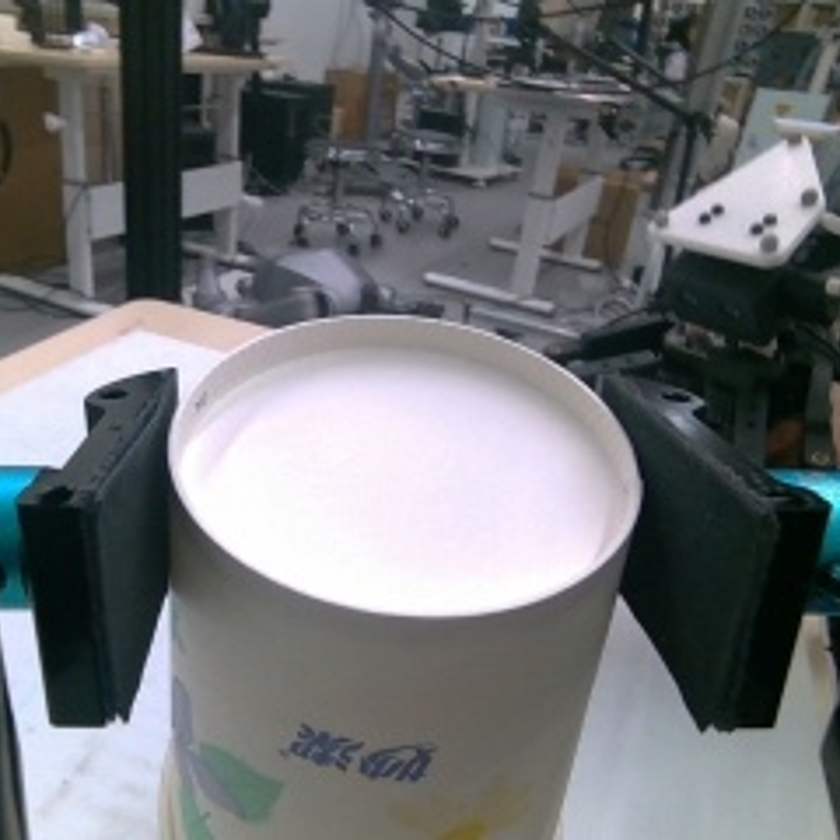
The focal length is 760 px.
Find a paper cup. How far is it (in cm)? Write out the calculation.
Location: (404, 467)
Opposite edges: (172, 575), (613, 588)
Size in the image = √((613 − 172)² + (588 − 575)²) = 441 px
Physical size ≈ 4.9 cm
Distance = focal length × physical size ÷ size in the image = 760 × 4.9 ÷ 441 = 8.4 cm
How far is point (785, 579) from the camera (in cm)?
7.2
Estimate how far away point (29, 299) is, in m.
2.397
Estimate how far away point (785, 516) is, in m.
0.070
